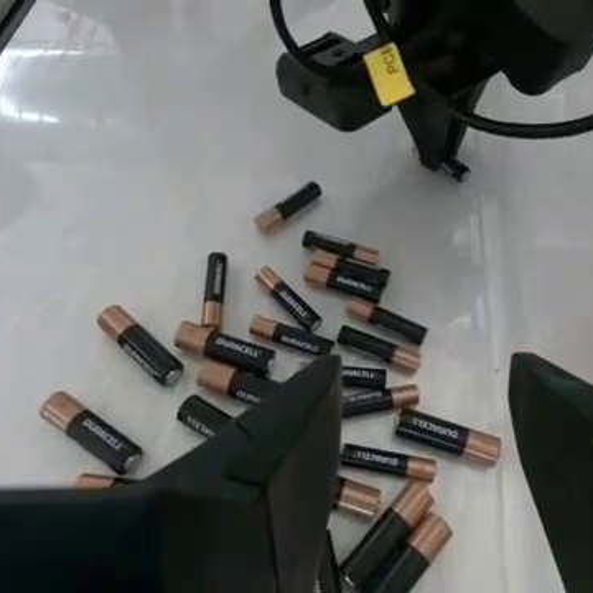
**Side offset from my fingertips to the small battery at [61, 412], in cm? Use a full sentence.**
I need to move sideways to line up with the small battery at [61, 412], and the move is 15.1 cm left.

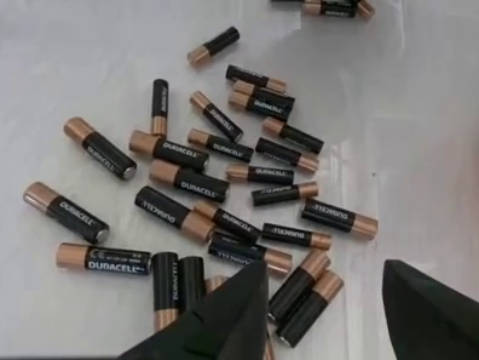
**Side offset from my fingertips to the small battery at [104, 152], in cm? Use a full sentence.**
I need to move sideways to line up with the small battery at [104, 152], and the move is 12.3 cm left.

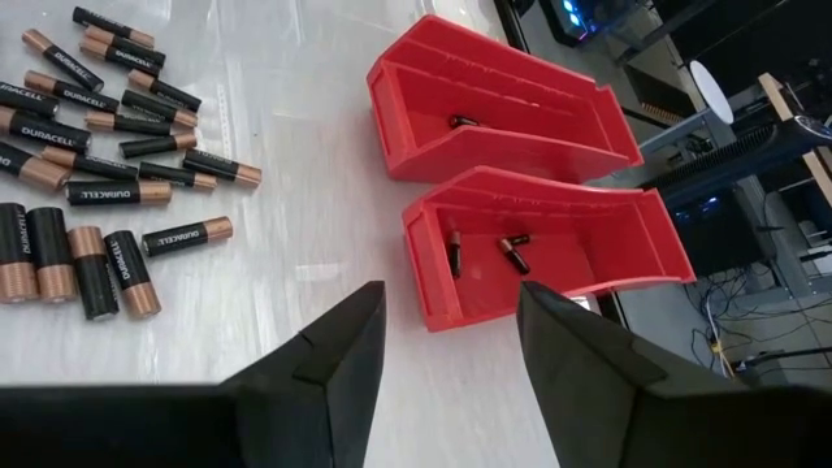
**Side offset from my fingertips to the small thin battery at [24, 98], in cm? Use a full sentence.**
I need to move sideways to line up with the small thin battery at [24, 98], and the move is 22.3 cm left.

